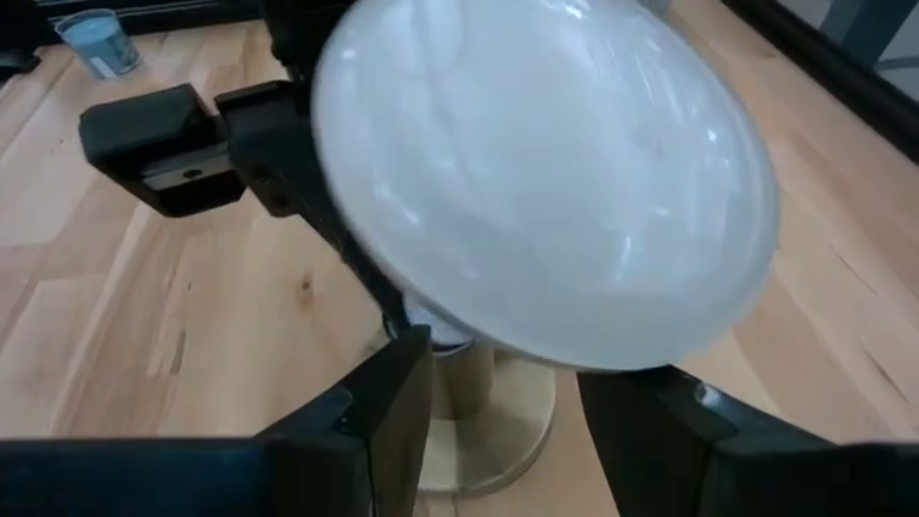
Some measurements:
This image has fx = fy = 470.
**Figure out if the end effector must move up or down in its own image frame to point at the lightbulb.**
up

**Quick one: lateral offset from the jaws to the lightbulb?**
0.005 m right

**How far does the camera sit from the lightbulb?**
about 0.081 m

